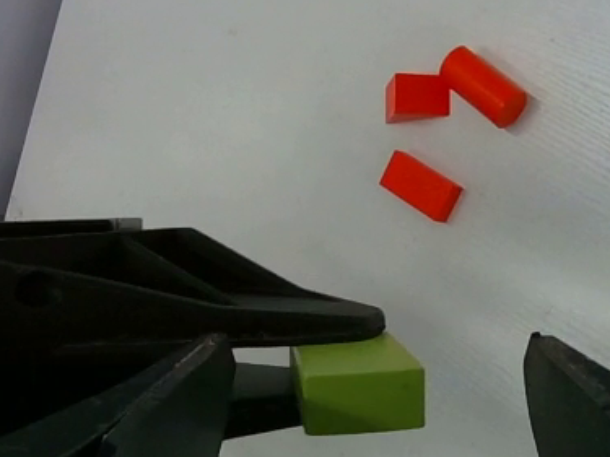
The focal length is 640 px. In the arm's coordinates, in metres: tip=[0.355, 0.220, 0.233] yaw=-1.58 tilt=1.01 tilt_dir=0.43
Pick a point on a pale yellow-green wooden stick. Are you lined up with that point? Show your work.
Pale yellow-green wooden stick: at (366, 387)
Where the gripper would land, going straight down: (375, 347)
Offset right in the image ≈ 0.007 m
Offset up in the image ≈ -0.007 m
Image right, in the arm's axes = (cos(yaw), sin(yaw)) = (cos(-1.58), sin(-1.58)) = (-0.009, -1.000)
Image up, in the arm's axes = (-sin(yaw), cos(yaw)) = (1.000, -0.009)
Move = offset right × image right + offset up × image up = 0.007 × (-0.009, -1.000) + (-0.007) × (1.000, -0.009) = (-0.007, -0.007) m
Goal = tip + move = (0.355, 0.220) + (-0.007, -0.007) = (0.348, 0.213) m
Distance to move = √((-0.007)² + (-0.007)²) = 0.010 m
Lined up (within 0.02 m)? 0.010 < 0.02, so yes
